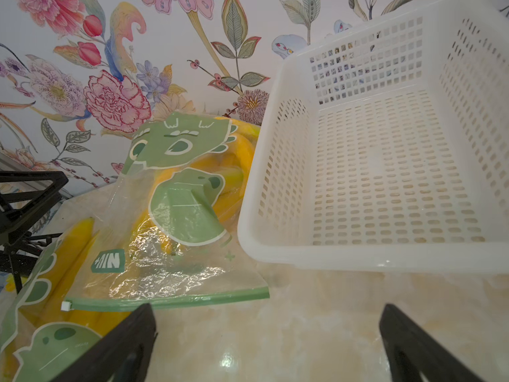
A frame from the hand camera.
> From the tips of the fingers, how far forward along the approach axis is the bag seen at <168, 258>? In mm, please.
131
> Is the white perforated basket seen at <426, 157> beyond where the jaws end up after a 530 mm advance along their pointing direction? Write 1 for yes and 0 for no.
0
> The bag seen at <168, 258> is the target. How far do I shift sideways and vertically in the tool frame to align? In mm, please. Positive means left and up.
117, -86
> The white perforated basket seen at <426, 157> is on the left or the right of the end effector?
right
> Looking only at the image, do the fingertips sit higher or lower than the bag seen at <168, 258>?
lower
